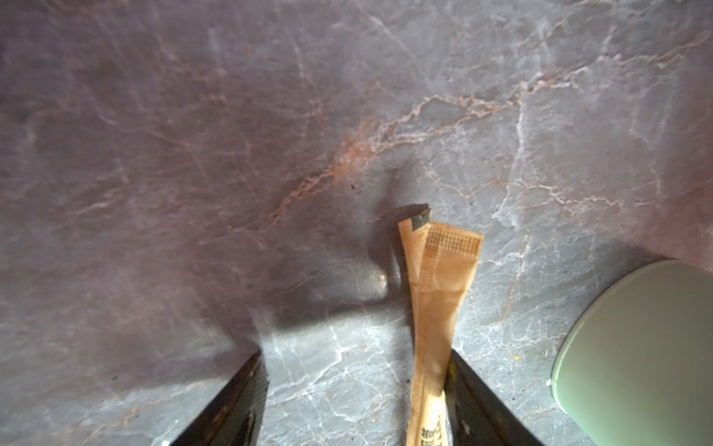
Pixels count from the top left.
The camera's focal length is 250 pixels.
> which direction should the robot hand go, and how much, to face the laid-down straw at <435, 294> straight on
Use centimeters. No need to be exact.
Right by 3 cm, up by 3 cm
